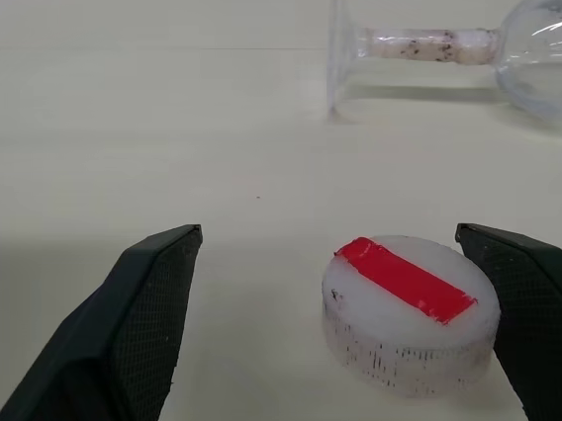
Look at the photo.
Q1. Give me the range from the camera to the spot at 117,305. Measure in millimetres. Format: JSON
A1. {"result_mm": 63}

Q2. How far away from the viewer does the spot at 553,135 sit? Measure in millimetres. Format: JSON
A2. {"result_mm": 188}

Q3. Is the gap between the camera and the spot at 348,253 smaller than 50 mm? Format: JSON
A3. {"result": false}

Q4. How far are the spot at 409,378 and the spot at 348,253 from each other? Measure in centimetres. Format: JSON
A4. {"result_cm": 2.9}

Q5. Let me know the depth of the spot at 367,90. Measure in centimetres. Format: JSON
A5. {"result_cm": 22.2}

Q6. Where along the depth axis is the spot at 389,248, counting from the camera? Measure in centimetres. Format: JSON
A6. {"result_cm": 9.0}

